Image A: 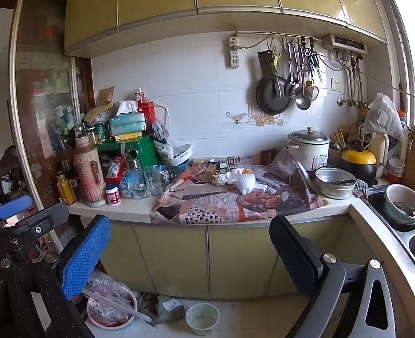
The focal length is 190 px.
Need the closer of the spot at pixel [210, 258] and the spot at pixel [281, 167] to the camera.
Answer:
the spot at pixel [210, 258]
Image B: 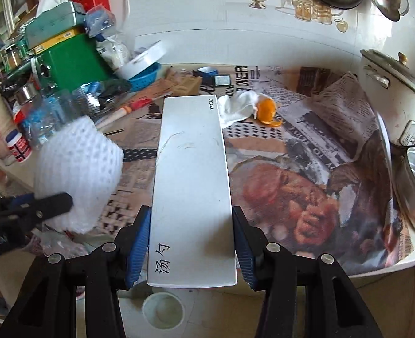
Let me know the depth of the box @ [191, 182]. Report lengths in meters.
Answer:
approximately 0.124 meters
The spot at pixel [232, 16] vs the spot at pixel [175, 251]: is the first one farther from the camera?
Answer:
yes
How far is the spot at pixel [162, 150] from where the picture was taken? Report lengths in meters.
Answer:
approximately 0.138 meters
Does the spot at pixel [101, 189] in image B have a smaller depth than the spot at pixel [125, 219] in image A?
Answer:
yes
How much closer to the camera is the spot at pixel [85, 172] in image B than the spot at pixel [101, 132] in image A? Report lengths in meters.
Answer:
0.769 meters
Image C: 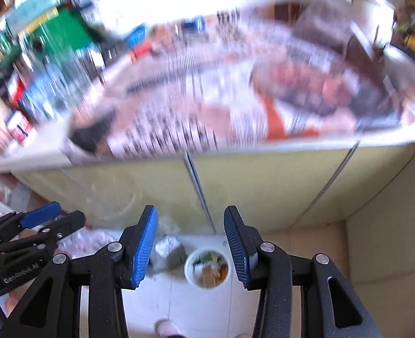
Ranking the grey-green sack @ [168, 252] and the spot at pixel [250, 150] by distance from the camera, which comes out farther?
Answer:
the grey-green sack @ [168, 252]
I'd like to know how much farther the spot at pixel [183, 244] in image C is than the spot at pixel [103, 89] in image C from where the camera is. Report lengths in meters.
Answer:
approximately 0.539 meters
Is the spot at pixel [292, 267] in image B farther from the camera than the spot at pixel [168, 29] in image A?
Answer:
no
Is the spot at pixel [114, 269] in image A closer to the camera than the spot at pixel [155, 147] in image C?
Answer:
no
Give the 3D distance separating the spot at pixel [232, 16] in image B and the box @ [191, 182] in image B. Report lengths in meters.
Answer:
approximately 0.560 meters
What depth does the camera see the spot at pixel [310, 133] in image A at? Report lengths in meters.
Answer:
approximately 0.896 meters
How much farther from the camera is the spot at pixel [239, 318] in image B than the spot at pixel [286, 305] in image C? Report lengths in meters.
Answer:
0.634 meters
